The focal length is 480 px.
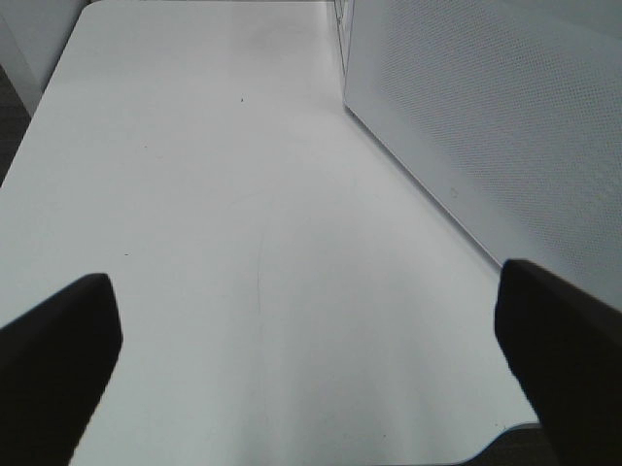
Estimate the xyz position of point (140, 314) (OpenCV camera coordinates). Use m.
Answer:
(-0.137, 0.083, 0.392)

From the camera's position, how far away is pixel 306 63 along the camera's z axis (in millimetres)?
619

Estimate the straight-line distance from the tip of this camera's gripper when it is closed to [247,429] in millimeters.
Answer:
253

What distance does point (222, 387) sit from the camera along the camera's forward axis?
1.169 ft

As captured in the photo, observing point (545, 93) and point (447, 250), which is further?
point (447, 250)

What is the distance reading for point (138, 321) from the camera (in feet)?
1.27

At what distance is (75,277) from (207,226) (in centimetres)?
11.8

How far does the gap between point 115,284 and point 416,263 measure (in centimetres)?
26.1

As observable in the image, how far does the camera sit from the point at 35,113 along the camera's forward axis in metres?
0.55

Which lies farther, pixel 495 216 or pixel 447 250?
pixel 447 250

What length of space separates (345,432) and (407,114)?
27.8 centimetres

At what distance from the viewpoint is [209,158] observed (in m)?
0.51

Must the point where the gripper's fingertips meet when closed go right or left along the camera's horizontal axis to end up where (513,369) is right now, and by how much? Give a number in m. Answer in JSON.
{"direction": "right", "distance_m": 0.049}

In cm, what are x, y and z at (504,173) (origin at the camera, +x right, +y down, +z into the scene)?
(14.7, -2.9, 36.3)

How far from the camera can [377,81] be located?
47.4 cm

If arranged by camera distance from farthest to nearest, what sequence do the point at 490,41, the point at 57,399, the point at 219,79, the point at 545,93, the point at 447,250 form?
the point at 219,79
the point at 447,250
the point at 490,41
the point at 545,93
the point at 57,399

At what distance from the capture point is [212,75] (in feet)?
1.97

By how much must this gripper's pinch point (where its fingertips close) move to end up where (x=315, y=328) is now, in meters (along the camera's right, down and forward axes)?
(0.005, 0.063, 0.266)

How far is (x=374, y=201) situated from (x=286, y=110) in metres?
0.17

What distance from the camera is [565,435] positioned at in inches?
3.84

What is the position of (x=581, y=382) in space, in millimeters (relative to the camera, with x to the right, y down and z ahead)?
(51, 32, 91)

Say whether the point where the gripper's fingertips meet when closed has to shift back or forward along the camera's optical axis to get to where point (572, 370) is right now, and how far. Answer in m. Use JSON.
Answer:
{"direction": "back", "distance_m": 0.027}

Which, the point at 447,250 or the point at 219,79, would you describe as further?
the point at 219,79

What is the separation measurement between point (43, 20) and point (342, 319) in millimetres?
506

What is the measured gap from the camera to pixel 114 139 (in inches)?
20.59

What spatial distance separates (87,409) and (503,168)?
13.00 inches

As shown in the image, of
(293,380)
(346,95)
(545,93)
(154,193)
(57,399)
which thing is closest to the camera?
(57,399)
